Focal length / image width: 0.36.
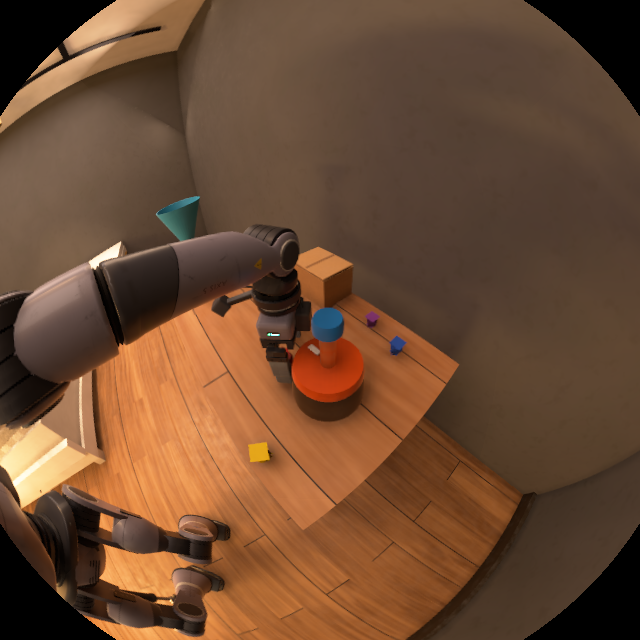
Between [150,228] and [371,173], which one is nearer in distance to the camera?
[371,173]

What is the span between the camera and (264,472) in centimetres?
27.6

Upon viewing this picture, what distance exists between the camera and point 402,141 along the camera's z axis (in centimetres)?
48.5

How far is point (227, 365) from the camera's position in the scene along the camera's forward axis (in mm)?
415

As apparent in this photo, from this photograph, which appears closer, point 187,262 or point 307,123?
point 187,262

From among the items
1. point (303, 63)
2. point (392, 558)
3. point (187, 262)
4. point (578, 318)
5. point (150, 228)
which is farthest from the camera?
point (150, 228)

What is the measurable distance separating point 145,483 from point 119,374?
90.9cm

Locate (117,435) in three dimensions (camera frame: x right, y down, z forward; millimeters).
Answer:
(-1300, 741, 919)

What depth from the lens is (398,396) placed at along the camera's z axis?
35.9 centimetres

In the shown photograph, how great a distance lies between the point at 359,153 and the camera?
0.615 meters

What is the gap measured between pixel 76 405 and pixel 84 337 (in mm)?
1699

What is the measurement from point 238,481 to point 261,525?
24.4 centimetres

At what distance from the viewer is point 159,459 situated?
0.872 meters

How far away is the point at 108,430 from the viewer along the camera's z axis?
0.927 m

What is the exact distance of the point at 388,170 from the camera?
22.85 inches

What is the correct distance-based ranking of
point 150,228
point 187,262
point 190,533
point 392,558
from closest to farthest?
point 187,262 → point 190,533 → point 392,558 → point 150,228

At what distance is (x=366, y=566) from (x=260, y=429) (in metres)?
0.945

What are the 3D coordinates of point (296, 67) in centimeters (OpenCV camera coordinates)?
(-9.4, -101.0, 50.4)

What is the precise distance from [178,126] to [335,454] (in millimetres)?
3301

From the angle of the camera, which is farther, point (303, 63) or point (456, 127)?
point (303, 63)

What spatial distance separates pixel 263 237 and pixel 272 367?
0.195 metres

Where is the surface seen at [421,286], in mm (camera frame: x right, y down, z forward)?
(348, -115, 726)

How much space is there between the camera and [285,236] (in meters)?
0.240
